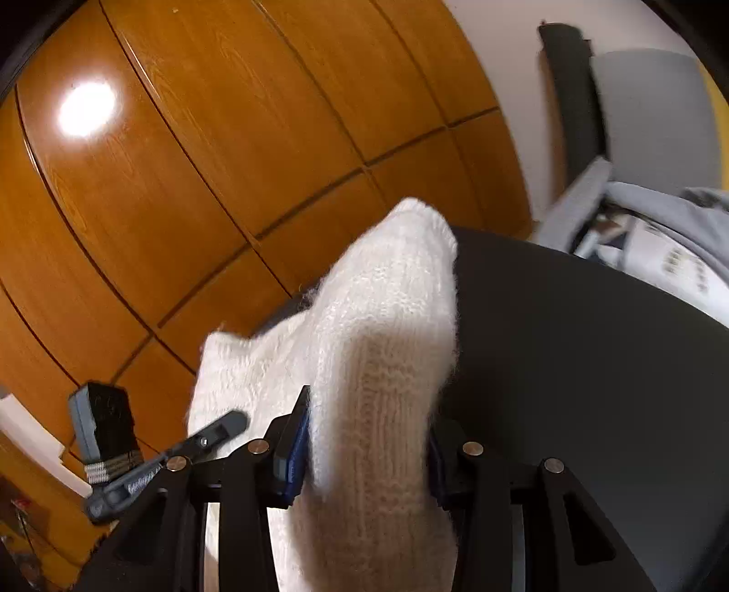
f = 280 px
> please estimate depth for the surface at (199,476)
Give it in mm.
70 millimetres
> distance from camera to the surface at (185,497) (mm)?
56 millimetres
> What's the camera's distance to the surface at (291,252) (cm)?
69.1 centimetres
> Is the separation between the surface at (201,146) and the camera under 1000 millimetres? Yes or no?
Yes
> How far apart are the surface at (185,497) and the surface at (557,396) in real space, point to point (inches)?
12.1 inches
